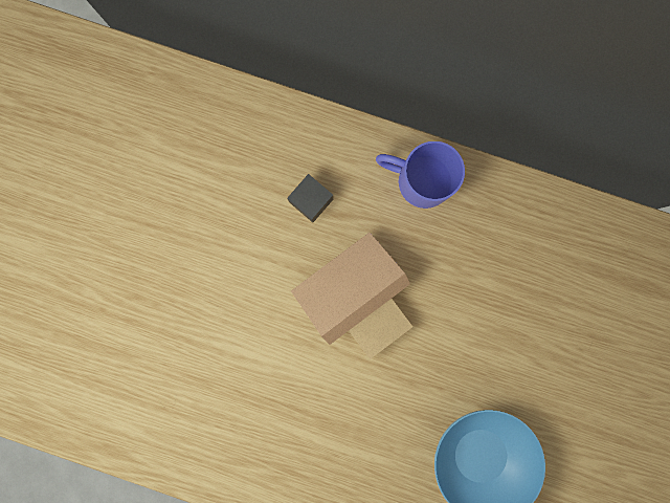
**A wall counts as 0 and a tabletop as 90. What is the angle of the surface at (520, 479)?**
45 deg

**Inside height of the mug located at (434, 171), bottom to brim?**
73 mm

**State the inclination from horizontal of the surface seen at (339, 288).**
30 deg

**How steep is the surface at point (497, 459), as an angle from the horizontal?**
0 deg

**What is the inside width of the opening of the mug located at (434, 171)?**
73 mm

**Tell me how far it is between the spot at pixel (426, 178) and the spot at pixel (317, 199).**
163 mm

